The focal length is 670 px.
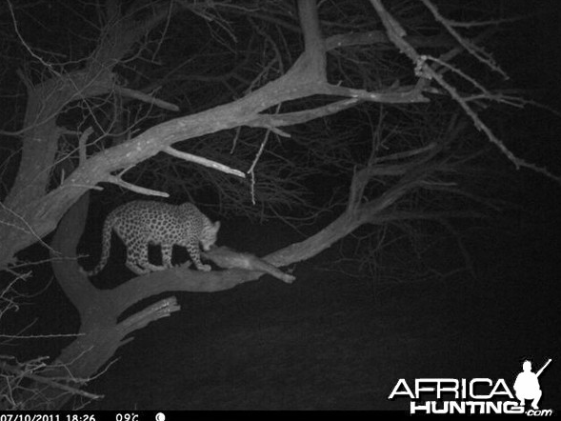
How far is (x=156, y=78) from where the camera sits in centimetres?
705

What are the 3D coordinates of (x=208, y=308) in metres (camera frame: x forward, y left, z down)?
(9.99, 1.07, 1.45)

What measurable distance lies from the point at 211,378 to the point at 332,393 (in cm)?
144

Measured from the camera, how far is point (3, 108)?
6839 mm

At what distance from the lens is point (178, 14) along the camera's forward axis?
638cm

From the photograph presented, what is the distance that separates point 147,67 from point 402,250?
6805 mm

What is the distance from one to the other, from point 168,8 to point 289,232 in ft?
30.7

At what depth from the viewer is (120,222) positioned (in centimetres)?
893

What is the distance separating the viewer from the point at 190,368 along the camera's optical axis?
779 cm

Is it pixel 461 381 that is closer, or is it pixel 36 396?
pixel 36 396

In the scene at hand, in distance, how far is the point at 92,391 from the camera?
7.34 meters

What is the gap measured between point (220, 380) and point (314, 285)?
11.5ft

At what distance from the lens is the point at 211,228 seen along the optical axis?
30.0ft

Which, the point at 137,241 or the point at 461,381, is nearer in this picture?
the point at 461,381

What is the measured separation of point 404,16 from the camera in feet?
19.1

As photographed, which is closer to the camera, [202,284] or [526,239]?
[202,284]

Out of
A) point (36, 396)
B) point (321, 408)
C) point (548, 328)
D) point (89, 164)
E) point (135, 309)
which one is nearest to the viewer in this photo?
point (89, 164)

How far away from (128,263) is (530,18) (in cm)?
569

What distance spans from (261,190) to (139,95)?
2974 mm

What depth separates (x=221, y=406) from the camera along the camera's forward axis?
6789 millimetres

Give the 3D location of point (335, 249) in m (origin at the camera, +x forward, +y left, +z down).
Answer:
(13.00, -1.07, 0.74)

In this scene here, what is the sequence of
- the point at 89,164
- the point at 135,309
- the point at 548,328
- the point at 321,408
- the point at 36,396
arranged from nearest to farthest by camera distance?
1. the point at 89,164
2. the point at 36,396
3. the point at 321,408
4. the point at 548,328
5. the point at 135,309

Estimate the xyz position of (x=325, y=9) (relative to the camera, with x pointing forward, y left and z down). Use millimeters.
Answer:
(5413, -359, -1617)
